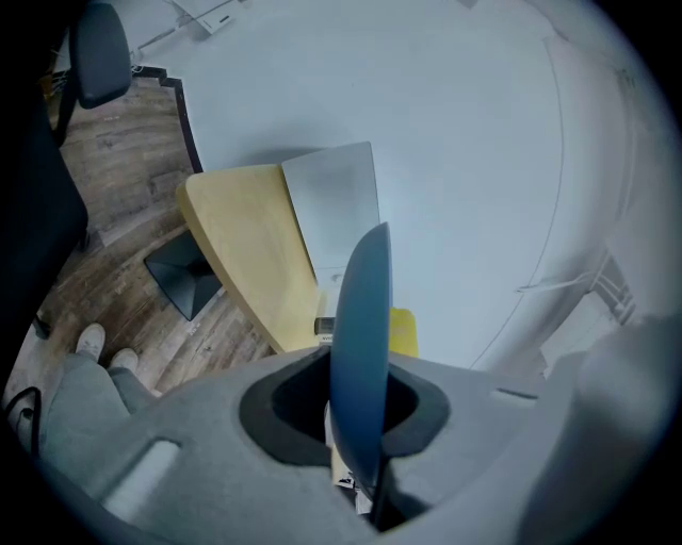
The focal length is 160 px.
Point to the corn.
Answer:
(403, 331)

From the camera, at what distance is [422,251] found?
79.4 centimetres

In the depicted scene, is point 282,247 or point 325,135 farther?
point 325,135

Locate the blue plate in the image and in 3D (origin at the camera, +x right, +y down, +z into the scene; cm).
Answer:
[360, 329], at (1.1, 3.3, 8.5)

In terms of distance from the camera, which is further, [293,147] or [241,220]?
[293,147]

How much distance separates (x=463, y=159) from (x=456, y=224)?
0.31 meters

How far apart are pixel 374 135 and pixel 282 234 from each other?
0.55 metres

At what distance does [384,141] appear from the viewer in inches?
21.11

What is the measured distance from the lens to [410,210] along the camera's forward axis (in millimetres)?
684

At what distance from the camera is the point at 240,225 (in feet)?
0.84

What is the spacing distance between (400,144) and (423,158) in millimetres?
114

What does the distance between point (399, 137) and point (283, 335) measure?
803mm

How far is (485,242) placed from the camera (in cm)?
69.7

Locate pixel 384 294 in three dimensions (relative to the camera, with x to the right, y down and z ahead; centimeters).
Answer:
(2.5, 1.4, 9.0)

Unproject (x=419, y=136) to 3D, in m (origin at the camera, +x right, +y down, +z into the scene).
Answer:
(0.317, -0.537, 0.502)

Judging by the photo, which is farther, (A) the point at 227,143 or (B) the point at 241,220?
(A) the point at 227,143

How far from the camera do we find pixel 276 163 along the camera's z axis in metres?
0.63

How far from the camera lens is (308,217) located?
0.45 m

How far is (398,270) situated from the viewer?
2.897 ft
